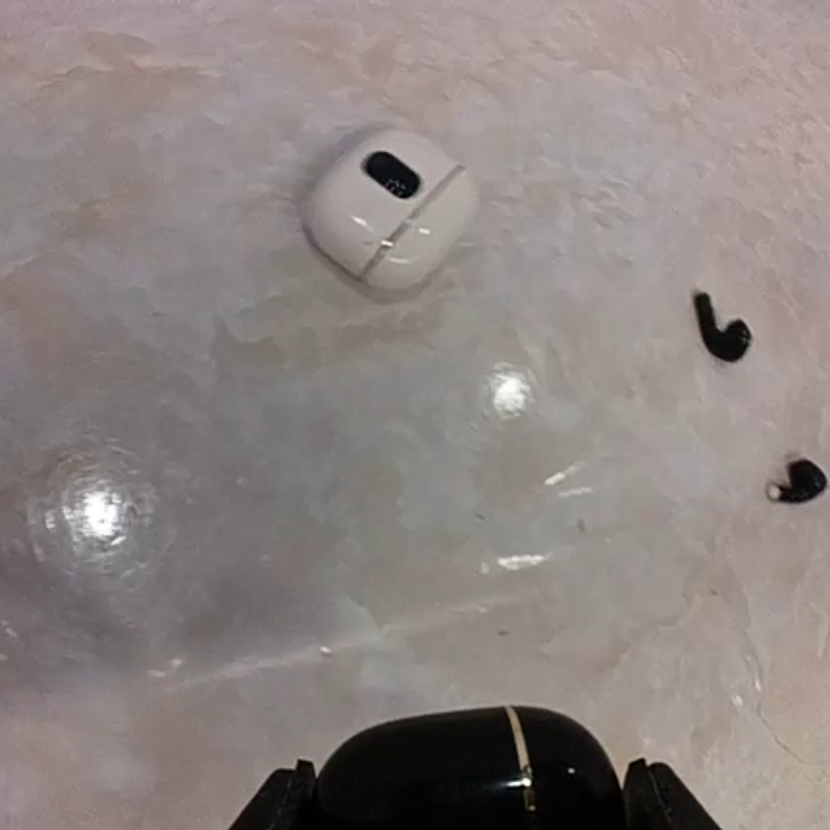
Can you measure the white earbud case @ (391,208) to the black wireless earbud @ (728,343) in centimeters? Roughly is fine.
15 cm
